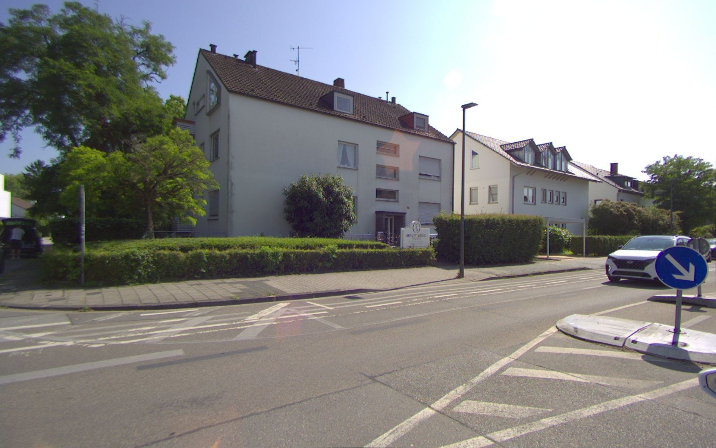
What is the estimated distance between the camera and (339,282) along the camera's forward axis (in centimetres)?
1101

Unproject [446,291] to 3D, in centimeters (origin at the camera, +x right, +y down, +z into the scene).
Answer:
(237, 172, 1017)

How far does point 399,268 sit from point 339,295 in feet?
17.3

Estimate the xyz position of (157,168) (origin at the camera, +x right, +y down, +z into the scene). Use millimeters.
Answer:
(-6109, -1674, 11019)

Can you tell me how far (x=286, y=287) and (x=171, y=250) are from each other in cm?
349

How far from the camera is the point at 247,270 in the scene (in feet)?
37.6

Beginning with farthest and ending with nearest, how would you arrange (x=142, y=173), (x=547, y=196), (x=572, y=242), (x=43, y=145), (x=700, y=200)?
(x=700, y=200), (x=547, y=196), (x=572, y=242), (x=43, y=145), (x=142, y=173)

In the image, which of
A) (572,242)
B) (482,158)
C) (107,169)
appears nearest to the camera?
(107,169)

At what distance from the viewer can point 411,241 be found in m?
15.9

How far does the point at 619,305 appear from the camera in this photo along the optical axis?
26.7 feet

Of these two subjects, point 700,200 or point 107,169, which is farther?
point 700,200

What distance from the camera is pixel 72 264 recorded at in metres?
9.53

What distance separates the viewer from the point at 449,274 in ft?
46.4

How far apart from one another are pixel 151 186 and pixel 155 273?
3289mm

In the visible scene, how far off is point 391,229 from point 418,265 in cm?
730

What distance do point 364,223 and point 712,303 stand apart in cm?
1547

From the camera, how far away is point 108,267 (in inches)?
376

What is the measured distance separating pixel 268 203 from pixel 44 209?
12181mm

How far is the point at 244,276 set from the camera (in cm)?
1137

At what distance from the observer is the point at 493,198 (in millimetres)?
31155

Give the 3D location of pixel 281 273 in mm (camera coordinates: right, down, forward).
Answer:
(-2635, 1476, 12202)

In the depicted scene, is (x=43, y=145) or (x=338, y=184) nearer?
(x=338, y=184)

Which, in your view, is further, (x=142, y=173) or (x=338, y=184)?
(x=338, y=184)
